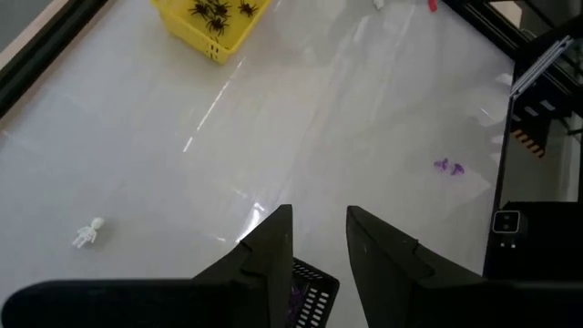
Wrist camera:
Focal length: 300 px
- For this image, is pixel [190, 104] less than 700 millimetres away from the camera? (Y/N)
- Y.
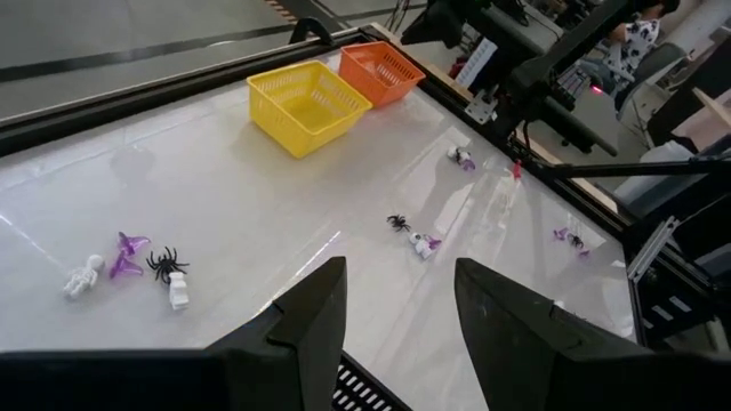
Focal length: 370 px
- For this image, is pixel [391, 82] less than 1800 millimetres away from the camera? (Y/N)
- Y.
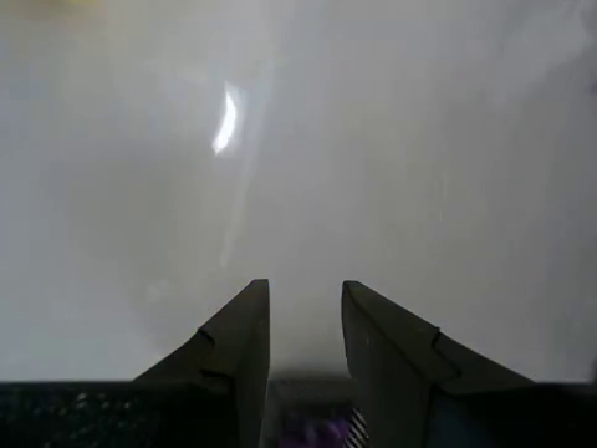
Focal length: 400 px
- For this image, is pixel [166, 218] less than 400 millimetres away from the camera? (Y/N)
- Y.
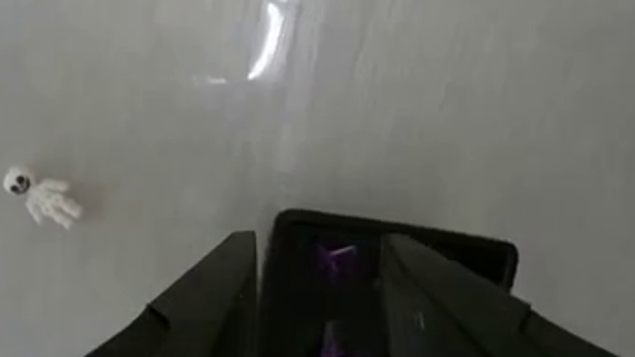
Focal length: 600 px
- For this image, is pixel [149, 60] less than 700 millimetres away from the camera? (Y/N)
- Y.
